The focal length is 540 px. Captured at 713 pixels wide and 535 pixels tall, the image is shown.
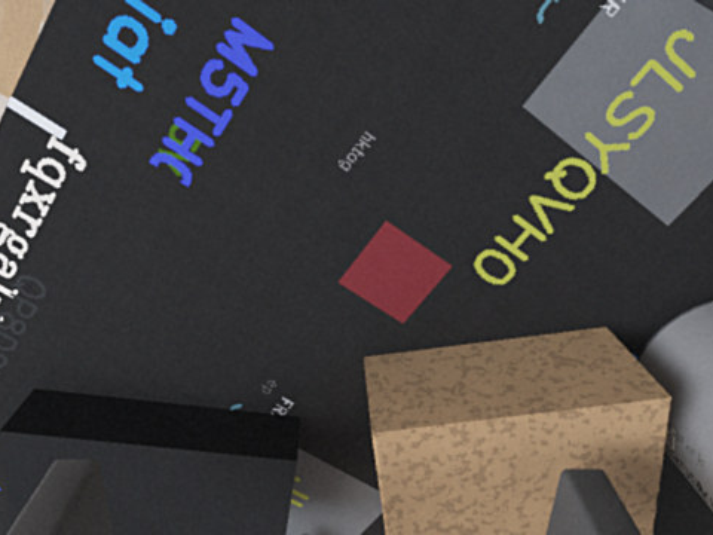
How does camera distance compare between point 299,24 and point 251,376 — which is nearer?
point 299,24

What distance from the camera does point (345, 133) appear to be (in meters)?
0.141

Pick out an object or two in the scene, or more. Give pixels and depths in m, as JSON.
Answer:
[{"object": "block", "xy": [159, 461], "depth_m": 0.157}, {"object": "box", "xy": [511, 431], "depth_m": 0.137}]

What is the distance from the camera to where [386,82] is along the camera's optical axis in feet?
0.448

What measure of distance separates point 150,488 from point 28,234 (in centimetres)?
8.2

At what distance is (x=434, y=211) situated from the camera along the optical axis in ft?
0.496

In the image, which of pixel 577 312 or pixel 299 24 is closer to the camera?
pixel 299 24

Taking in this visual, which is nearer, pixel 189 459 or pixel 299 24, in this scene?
pixel 299 24

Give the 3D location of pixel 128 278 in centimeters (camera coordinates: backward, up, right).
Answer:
(-15.5, -0.3, -6.6)

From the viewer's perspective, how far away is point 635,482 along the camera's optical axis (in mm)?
146

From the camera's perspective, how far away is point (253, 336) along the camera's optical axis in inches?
6.47

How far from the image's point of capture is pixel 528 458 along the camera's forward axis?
0.141 m

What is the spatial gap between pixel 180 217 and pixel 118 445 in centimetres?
6.8

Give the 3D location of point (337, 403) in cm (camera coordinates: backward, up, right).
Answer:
(-17.6, -4.4, -0.6)

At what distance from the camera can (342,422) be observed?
0.179 metres

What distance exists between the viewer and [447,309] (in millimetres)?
164

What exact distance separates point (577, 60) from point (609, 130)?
0.068 ft

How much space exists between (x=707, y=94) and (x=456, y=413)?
10.4 centimetres
